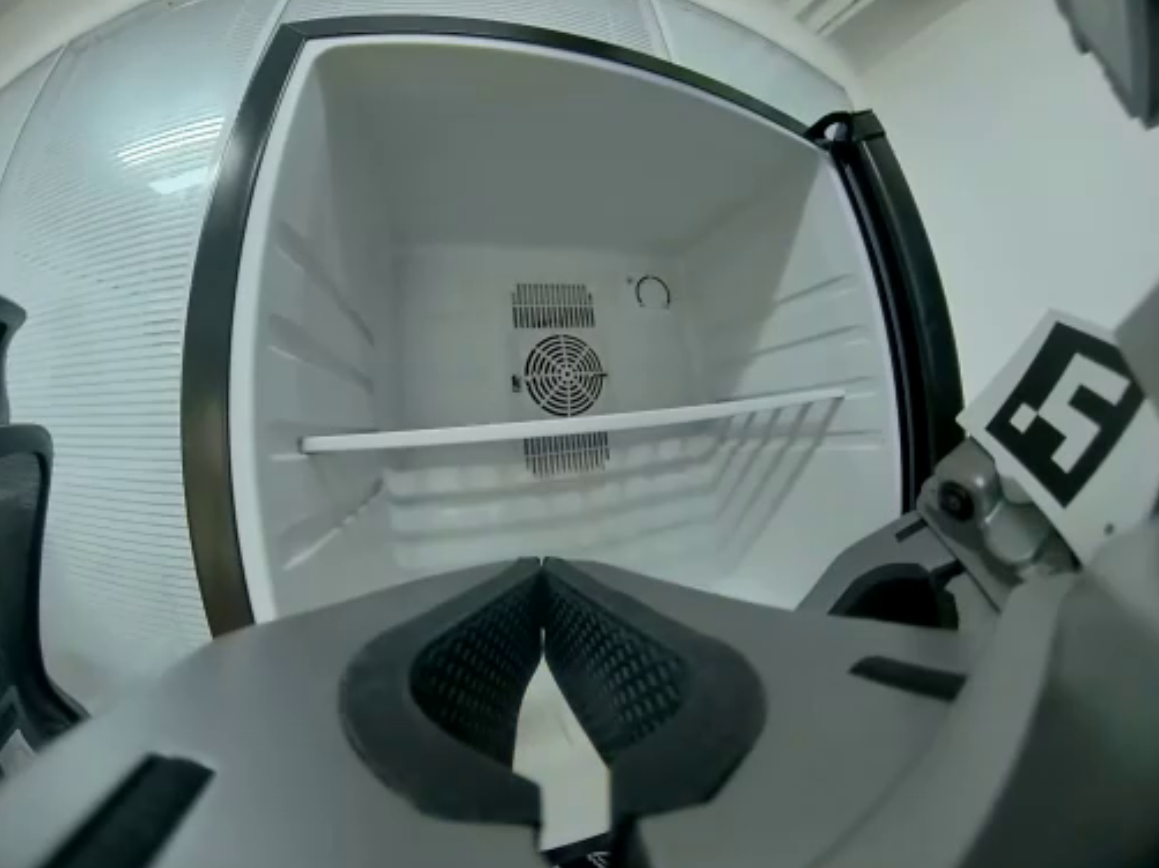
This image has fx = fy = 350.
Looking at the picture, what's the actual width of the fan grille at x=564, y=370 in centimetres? about 8.0 centimeters
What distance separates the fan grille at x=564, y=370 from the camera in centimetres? about 33.8 centimeters
